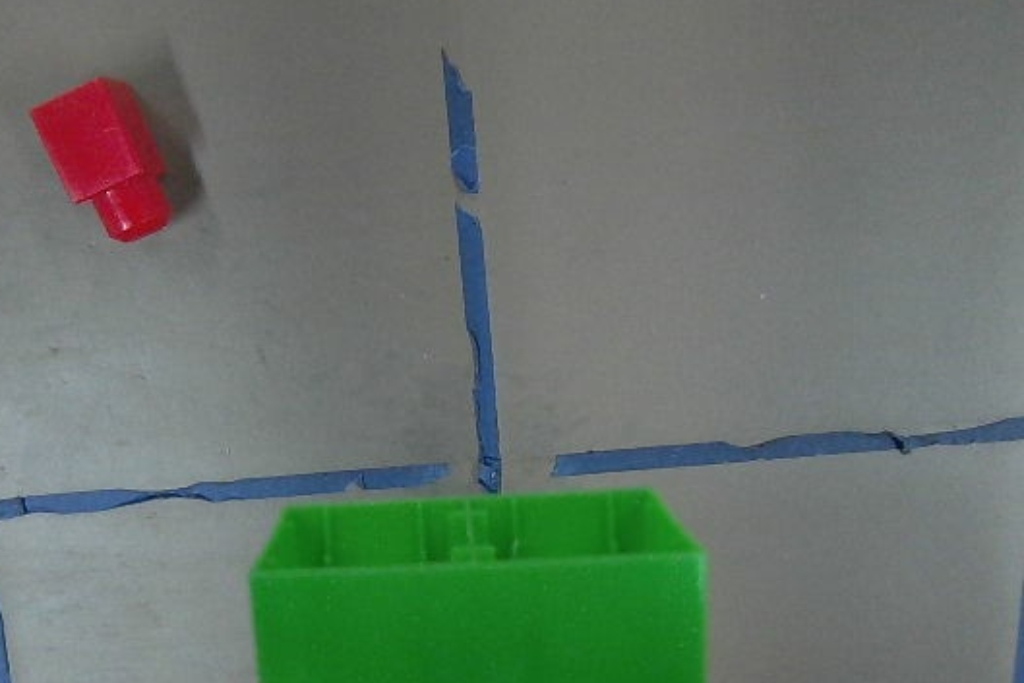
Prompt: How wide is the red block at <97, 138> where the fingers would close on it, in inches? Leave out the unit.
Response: 1.5

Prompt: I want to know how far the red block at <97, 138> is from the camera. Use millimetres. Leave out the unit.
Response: 330

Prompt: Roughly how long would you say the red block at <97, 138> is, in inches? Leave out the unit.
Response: 2.2

